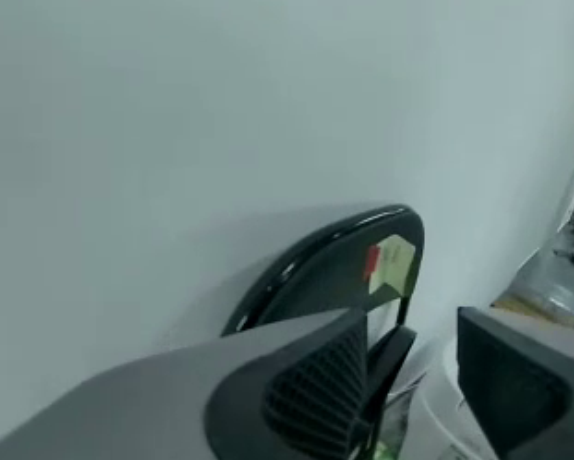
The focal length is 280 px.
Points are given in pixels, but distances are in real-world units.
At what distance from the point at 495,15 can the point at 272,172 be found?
477 mm

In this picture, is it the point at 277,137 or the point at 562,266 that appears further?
the point at 562,266

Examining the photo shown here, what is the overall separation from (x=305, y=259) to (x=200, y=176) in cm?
12.0

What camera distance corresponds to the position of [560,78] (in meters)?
0.582

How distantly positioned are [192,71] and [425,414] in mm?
960

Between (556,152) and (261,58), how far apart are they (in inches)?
64.40

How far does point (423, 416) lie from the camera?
2.363 ft

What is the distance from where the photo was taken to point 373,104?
12.00 inches

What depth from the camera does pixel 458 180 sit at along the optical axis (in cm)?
50.7

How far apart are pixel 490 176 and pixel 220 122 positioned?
0.688 meters

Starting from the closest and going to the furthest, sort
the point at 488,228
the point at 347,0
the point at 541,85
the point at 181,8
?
the point at 181,8 → the point at 347,0 → the point at 541,85 → the point at 488,228

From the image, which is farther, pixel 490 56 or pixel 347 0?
pixel 490 56

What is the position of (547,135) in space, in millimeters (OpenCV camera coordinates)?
(1042, -363, 754)

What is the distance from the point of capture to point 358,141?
327mm

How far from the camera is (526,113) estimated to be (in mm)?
549

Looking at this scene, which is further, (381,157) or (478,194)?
(478,194)

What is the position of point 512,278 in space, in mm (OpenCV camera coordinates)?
(1659, 466, 1690)

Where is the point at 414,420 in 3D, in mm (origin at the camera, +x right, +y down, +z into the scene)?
(332, 616, 759)

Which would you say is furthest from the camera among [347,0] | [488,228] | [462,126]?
[488,228]

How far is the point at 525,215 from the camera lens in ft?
3.466

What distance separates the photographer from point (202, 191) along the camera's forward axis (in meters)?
0.275

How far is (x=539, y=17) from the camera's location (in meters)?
0.353

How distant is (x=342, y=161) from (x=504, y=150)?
582mm
